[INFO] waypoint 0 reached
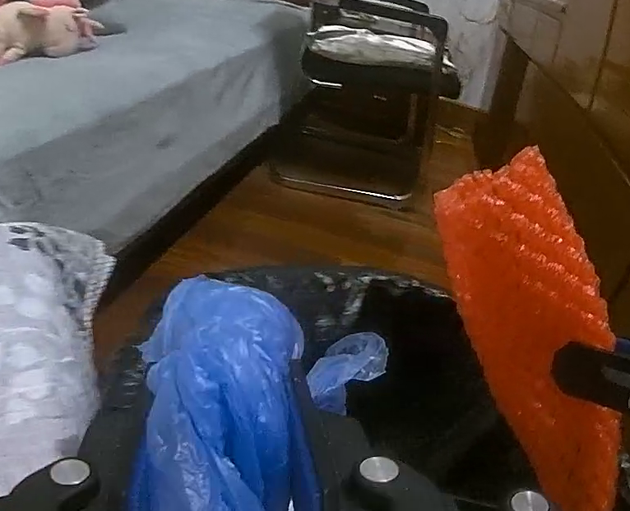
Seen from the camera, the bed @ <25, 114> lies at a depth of 70.1 cm.
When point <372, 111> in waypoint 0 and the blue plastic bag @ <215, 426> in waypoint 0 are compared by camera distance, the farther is point <372, 111> in waypoint 0.
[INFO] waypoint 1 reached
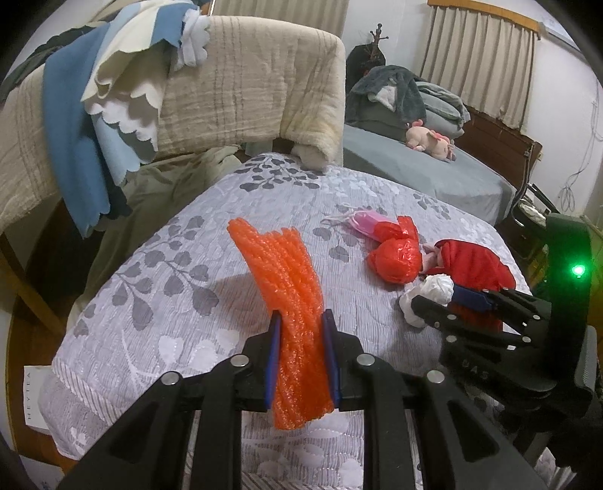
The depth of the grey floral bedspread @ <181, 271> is 19.5 cm.
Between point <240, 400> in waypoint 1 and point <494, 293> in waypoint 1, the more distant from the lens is point <494, 293> in waypoint 1.
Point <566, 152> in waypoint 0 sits 87.9 cm from the camera.
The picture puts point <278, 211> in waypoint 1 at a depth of 29.1 cm.
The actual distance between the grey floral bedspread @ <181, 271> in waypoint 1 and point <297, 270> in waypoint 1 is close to 12.3 cm.
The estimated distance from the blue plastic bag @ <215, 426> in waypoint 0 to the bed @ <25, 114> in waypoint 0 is 79.8 cm.
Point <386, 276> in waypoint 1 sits 21.3 cm from the camera.
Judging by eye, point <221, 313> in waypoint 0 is 11.6 cm from the camera.
